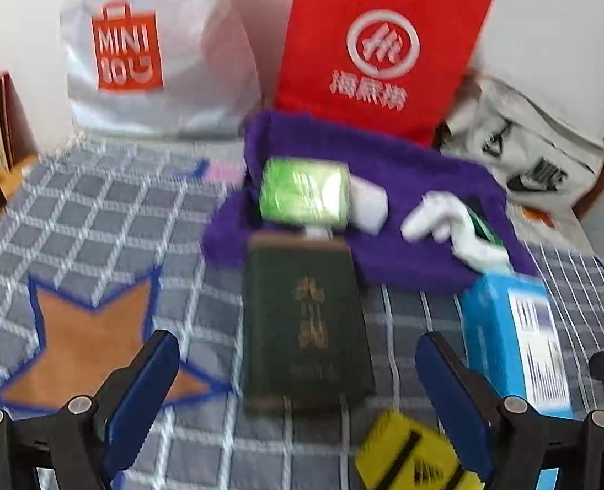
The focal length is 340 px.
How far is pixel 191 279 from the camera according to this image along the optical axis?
27.1 cm

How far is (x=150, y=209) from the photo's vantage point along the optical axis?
0.312 meters

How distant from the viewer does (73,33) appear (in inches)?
10.29

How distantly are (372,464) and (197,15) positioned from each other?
393mm

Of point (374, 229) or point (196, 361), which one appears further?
point (374, 229)

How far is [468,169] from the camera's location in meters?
0.440

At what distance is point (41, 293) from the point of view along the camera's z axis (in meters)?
0.226

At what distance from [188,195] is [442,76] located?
0.336 m

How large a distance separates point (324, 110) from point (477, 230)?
24.4cm

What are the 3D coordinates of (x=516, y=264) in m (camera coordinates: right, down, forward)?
(0.253, 0.024, 0.343)

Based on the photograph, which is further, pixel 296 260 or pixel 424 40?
pixel 424 40

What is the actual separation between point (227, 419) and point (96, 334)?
12.1cm

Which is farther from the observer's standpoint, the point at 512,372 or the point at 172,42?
the point at 172,42

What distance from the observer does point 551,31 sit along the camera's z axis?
0.373 m

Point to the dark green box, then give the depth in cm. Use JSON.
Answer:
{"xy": [306, 330], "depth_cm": 20.5}

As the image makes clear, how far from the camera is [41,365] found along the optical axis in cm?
19.3

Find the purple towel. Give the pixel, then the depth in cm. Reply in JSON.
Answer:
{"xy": [413, 170], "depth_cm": 44.2}

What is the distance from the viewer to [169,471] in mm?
178

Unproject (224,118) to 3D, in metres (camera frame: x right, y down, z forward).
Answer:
(-0.092, -0.150, 0.376)

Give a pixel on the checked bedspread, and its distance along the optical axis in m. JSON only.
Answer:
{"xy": [94, 214], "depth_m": 0.293}
